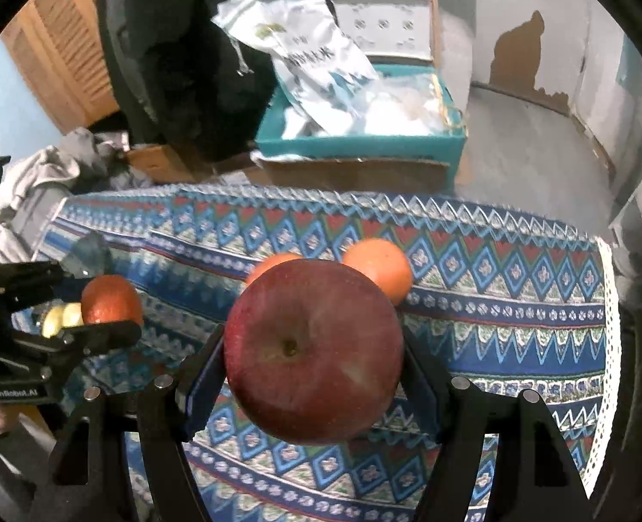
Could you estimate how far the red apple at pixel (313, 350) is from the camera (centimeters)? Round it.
around 7 cm

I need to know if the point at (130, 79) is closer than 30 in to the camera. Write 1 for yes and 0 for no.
1

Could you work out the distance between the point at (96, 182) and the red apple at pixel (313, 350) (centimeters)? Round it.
around 109 cm

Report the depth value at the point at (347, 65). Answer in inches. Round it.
around 17 in

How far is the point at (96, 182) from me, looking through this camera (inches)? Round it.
around 27 in

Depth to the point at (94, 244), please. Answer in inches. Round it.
around 12 in

